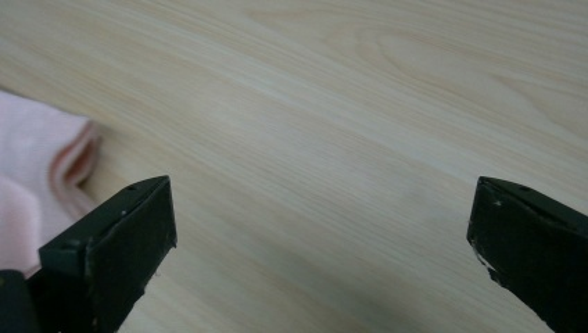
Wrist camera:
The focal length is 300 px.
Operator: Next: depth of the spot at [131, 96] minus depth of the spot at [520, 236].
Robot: 4.4 inches
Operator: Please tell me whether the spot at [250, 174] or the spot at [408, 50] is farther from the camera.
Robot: the spot at [408, 50]
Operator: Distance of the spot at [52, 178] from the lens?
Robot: 6.1 inches
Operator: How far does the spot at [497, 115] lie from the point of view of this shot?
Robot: 6.2 inches
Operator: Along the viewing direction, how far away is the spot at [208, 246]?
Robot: 5.6 inches
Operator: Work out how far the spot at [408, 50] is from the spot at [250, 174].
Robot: 4.7 inches
